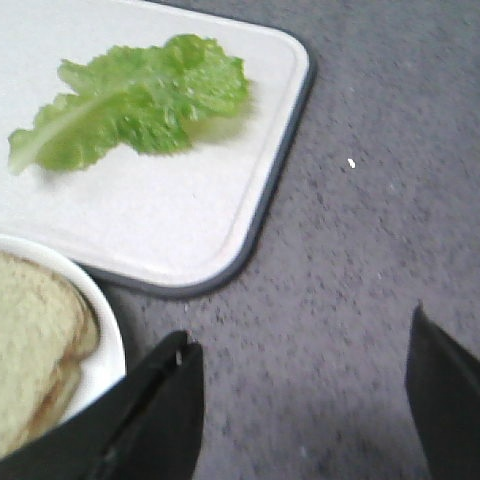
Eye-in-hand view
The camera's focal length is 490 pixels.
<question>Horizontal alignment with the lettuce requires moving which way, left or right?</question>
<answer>Left.</answer>
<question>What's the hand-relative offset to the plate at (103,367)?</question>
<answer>9.4 cm left, 7.4 cm down and 10.0 cm forward.</answer>
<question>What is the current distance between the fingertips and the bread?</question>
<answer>Approx. 17.4 cm.</answer>
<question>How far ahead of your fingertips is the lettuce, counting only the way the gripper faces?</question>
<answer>Approx. 24.1 cm.</answer>
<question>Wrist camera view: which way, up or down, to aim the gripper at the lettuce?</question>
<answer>Up.</answer>
